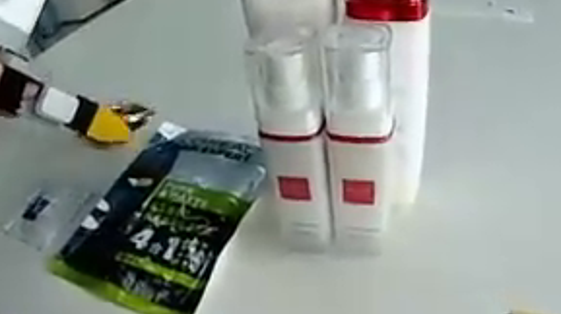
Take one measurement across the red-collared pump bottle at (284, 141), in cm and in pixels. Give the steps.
Actual span ≈ 2.7 cm
Endpoints: (260, 143), (322, 138)
Span in pixels = sqrt((322 - 260)^2 + (143 - 138)^2) = 62 px
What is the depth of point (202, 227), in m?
0.244
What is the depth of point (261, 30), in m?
0.200
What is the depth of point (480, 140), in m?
0.269
